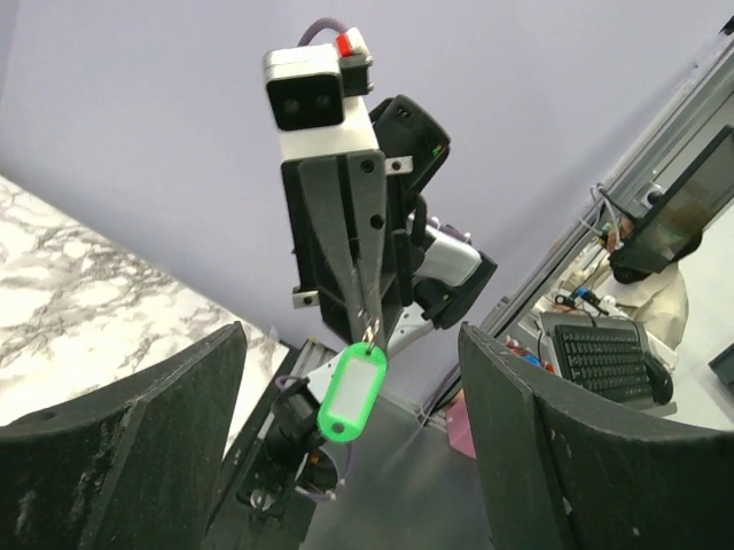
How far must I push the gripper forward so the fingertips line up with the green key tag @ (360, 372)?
1.0 centimetres

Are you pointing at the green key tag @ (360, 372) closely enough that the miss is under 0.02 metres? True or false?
false

